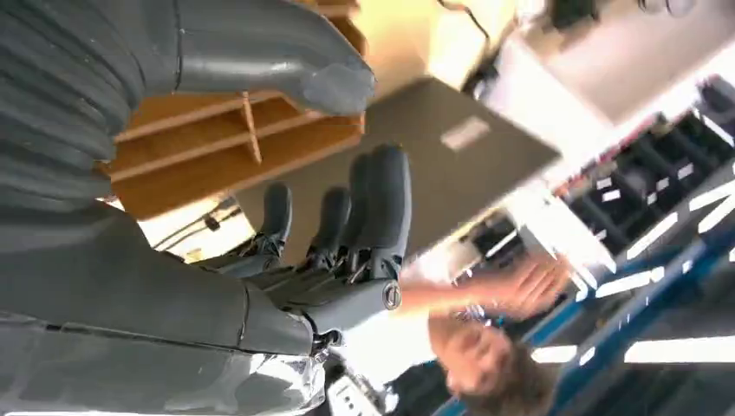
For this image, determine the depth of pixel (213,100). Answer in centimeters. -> 24.6 cm or so.
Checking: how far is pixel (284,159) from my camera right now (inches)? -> Its depth is about 11.8 in.
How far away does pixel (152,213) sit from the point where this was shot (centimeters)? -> 26.3 cm from the camera.
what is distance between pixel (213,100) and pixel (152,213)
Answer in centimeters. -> Looks like 9.2 cm.
